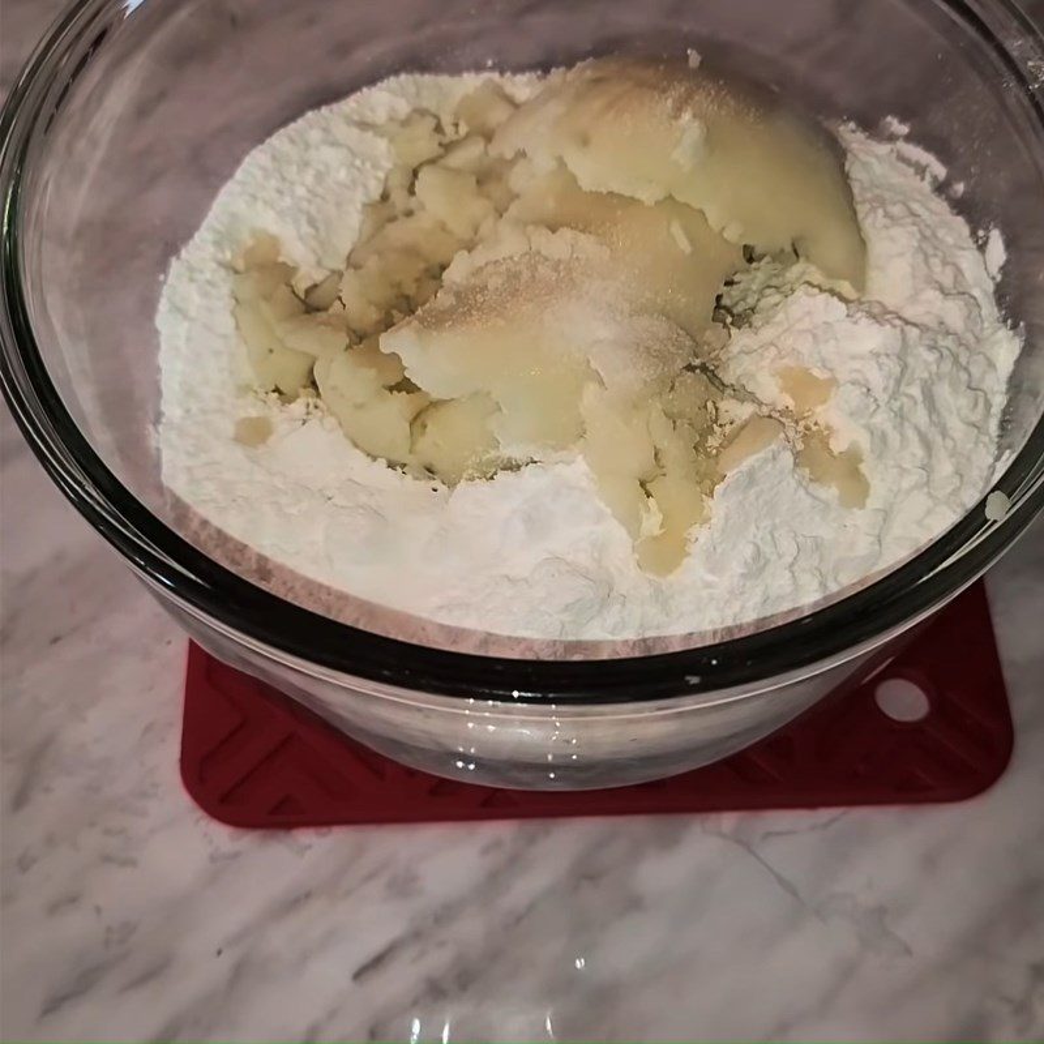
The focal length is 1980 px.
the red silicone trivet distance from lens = 0.447 m.
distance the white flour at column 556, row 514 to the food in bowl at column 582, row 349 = 0.035 m.
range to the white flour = 0.410 m.
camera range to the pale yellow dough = 0.408 m.
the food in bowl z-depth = 0.404 m.
